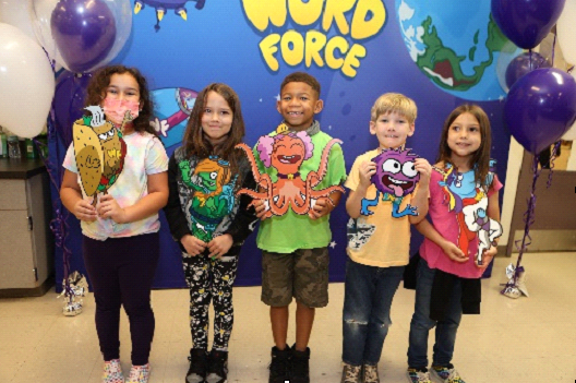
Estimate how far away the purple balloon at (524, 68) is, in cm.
284.6
